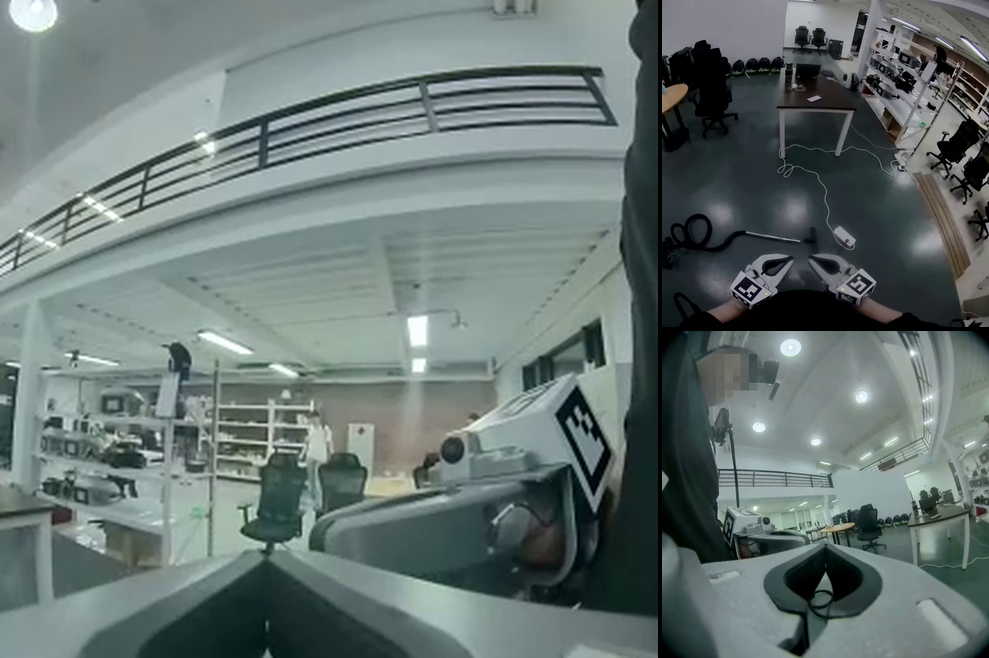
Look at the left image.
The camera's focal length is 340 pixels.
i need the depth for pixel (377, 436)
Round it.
around 6.7 metres
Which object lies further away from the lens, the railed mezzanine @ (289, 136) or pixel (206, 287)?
pixel (206, 287)
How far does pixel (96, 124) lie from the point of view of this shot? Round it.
around 3.7 metres
